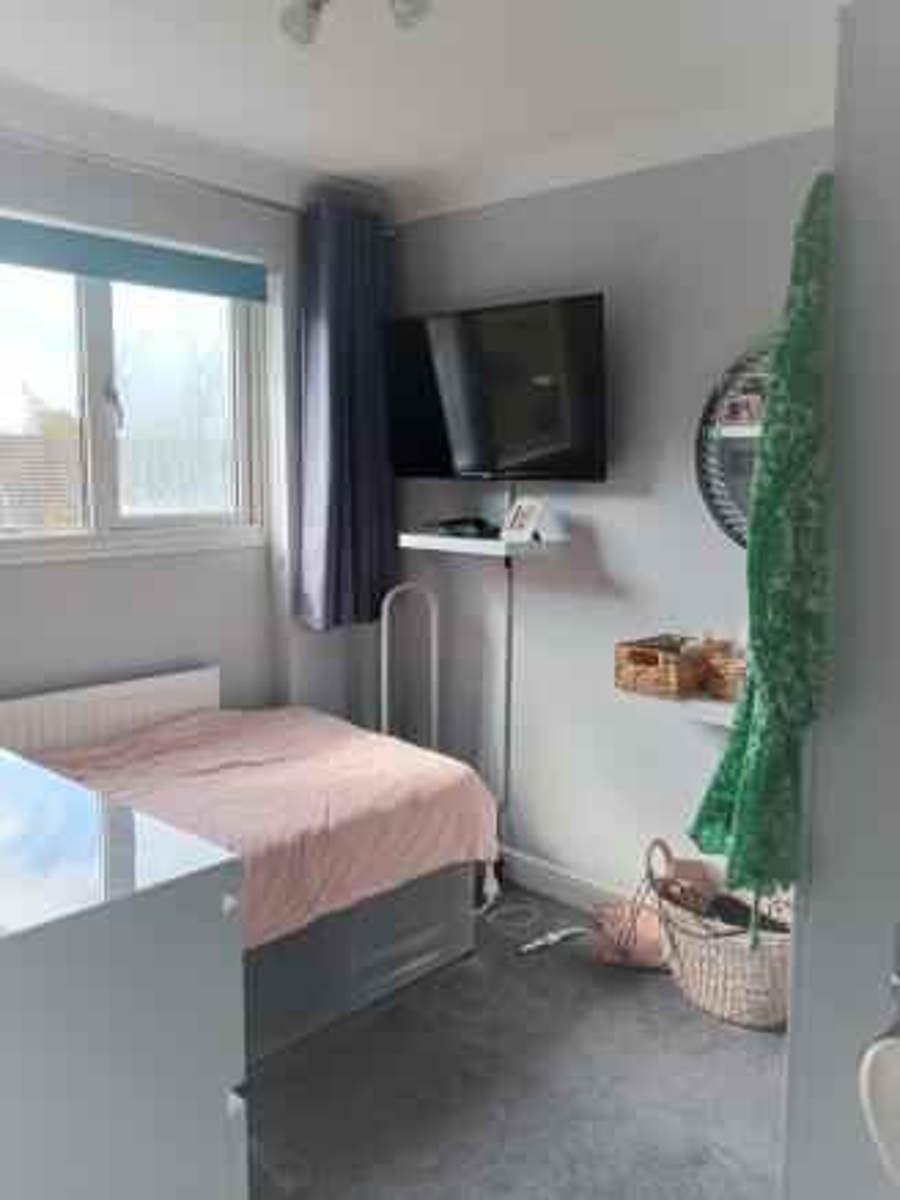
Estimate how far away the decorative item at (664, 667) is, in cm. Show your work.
Endpoints: (613, 665), (712, 669)
Real span ≈ 26.8 cm
Span in pixels = √((712 − 613)² + (669 − 665)²) = 99 px
Focal length ≈ 940 px
Depth = focal length × real span ÷ span in pixels = 940 × 26.8 ÷ 99 = 254.5 cm
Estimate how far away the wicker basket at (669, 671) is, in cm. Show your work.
Endpoints: (613, 665), (712, 668)
Real span ≈ 26.8 cm
Span in pixels = √((712 − 613)² + (668 − 665)²) = 99 px
Depth = focal length × real span ÷ span in pixels = 940 × 26.8 ÷ 99 = 254.5 cm
